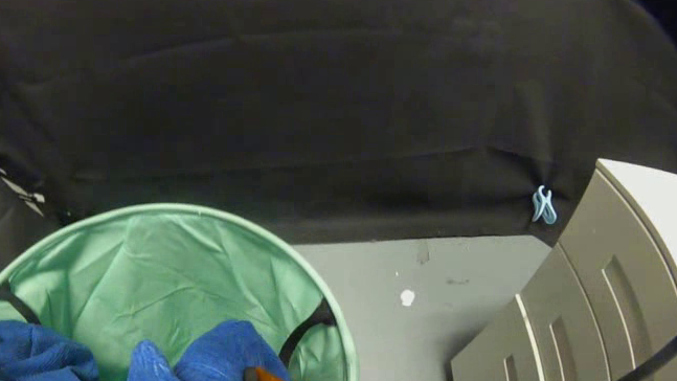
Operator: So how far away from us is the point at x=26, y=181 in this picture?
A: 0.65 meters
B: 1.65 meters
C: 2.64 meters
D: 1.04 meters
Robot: A
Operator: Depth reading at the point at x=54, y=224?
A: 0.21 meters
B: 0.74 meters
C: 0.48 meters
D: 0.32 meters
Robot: B
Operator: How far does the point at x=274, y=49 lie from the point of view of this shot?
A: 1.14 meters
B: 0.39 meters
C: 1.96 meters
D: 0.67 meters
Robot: D
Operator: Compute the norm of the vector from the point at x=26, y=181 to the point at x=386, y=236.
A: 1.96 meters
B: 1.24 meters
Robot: B
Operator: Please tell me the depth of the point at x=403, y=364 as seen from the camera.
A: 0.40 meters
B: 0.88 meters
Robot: B
